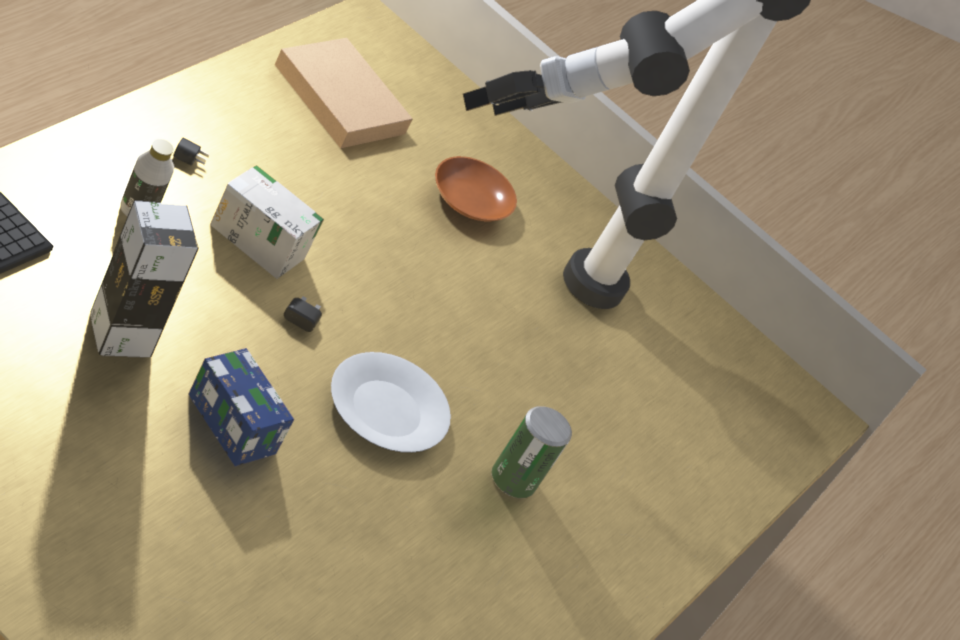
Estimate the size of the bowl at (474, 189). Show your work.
Real span ≈ 13.2 cm
Opposite edges: (436, 170), (514, 209)
Span in pixels = √((514 - 436)² + (209 - 170)²) = 87 px
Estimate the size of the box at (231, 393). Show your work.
Real span ≈ 14.6 cm
Opposite edges: (208, 358), (272, 454)
Span in pixels = √((272 - 208)² + (454 - 358)²) = 115 px
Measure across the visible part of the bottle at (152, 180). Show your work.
Real span ≈ 5.0 cm
Opposite edges: (132, 172), (167, 186)
Span in pixels = √((167 - 132)² + (186 - 172)²) = 38 px
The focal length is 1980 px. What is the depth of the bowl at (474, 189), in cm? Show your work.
Depth = focal length × real span / span in pixels = 1980 × 13.2 / 87 = 300.4 cm
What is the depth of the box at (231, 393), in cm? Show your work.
Depth = focal length × real span / span in pixels = 1980 × 14.6 / 115 = 251.4 cm
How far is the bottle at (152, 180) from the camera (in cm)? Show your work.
Depth = focal length × real span / span in pixels = 1980 × 5.0 / 38 = 260.5 cm
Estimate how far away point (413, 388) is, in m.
2.688
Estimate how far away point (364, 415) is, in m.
2.624
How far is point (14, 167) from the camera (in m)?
2.680
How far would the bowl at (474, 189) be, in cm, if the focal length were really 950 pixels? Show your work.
Depth = focal length × real span / span in pixels = 950 × 13.2 / 87 = 144.1 cm
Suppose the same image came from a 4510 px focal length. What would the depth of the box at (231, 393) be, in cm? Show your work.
Depth = focal length × real span / span in pixels = 4510 × 14.6 / 115 = 572.6 cm
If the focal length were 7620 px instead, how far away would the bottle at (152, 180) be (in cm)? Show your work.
Depth = focal length × real span / span in pixels = 7620 × 5.0 / 38 = 1002.6 cm
